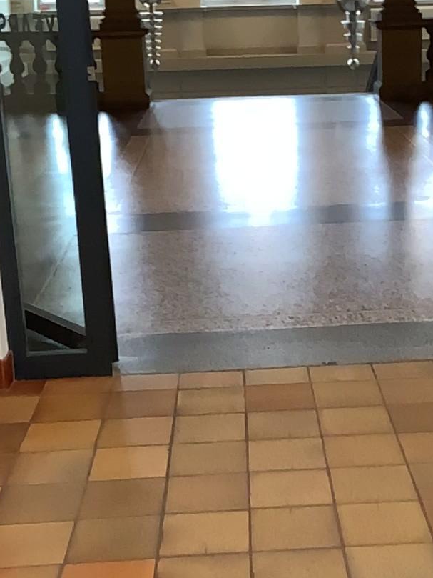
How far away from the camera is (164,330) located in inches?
192

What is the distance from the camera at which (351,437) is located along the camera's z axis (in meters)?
3.77

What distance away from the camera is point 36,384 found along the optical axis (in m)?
4.35

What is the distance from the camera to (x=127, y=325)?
495 cm

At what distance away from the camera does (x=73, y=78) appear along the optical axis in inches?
171

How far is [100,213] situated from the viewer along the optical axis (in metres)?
4.34

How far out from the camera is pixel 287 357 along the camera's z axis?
4.56m

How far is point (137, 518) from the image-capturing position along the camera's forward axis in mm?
3305
